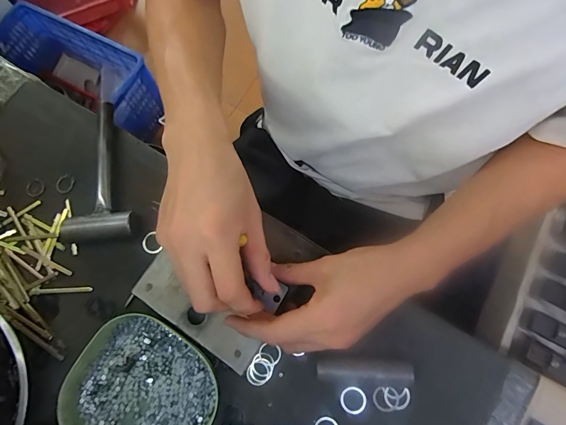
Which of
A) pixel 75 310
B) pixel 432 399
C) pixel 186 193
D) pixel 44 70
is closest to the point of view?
pixel 186 193

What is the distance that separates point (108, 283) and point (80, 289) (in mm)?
31

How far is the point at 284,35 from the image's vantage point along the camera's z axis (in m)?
0.326

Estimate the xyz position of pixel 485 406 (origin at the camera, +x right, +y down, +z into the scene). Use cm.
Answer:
(20.1, 19.2, 36.2)

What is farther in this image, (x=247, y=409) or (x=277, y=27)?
(x=247, y=409)

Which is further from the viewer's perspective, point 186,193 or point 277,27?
point 277,27

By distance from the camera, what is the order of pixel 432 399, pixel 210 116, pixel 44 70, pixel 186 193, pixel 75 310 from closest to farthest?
pixel 186 193 < pixel 210 116 < pixel 432 399 < pixel 75 310 < pixel 44 70

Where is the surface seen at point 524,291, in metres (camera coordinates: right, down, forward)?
(0.341, 0.111, 0.516)

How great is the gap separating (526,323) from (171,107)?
52.7cm

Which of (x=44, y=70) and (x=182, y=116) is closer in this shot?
(x=182, y=116)

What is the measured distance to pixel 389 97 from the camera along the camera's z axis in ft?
1.034

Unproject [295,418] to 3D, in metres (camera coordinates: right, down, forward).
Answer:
(0.013, 0.210, 0.370)

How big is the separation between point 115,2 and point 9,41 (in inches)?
18.23

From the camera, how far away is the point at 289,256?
1.274 feet

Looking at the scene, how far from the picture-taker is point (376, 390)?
37.1 cm

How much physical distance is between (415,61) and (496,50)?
5.5 centimetres

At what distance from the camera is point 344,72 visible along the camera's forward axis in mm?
309

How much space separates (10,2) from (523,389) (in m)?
1.831

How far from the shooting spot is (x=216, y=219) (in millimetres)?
263

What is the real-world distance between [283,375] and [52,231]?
0.315 meters

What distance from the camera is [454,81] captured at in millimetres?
272

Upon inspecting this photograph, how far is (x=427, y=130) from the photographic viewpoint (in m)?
0.332

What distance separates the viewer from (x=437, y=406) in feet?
1.196
